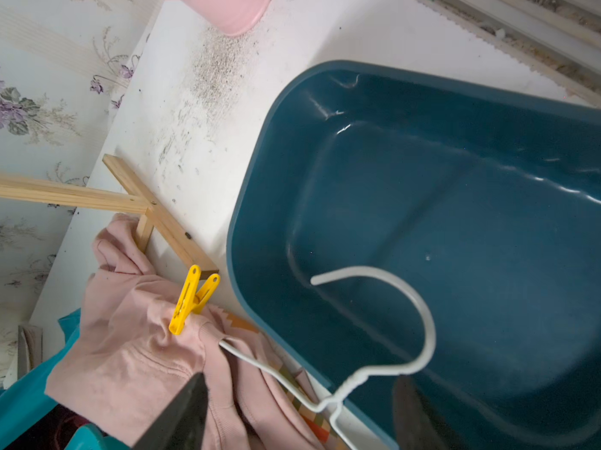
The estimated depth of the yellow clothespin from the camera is 244mm.
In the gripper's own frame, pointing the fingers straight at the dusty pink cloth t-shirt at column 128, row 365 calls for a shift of 141mm to the left and 113mm down.
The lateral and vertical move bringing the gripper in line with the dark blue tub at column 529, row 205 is 132mm to the right and 24mm up.
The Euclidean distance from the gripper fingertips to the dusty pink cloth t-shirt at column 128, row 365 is 207mm.
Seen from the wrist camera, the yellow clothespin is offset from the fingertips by 90mm to the left.
